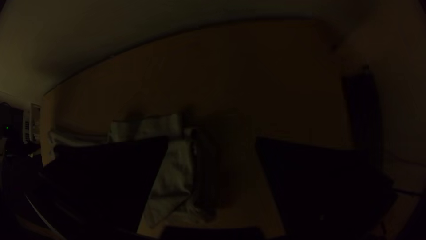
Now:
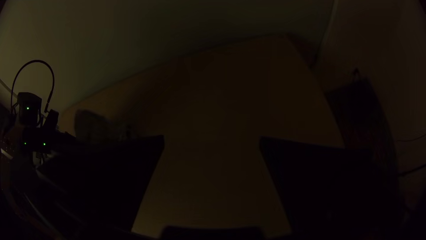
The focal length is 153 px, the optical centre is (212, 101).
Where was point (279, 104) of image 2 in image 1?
[300, 131]
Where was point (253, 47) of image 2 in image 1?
[275, 33]
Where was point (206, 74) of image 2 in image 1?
[204, 68]
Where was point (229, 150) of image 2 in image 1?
[229, 184]
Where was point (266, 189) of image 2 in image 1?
[264, 225]
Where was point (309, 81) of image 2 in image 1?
[339, 101]
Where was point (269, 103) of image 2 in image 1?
[287, 128]
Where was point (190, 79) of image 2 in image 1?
[180, 73]
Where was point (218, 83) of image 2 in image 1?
[220, 86]
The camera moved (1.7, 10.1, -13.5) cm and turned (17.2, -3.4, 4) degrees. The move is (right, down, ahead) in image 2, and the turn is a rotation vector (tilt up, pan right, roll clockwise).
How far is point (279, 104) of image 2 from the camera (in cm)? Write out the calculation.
Match in image 1: (300, 131)
Lens distortion: too large to triangulate
Depth ≈ 33.7 cm
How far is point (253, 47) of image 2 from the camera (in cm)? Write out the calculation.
Match in image 1: (275, 33)
Lens distortion: too large to triangulate
Depth ≈ 43.6 cm
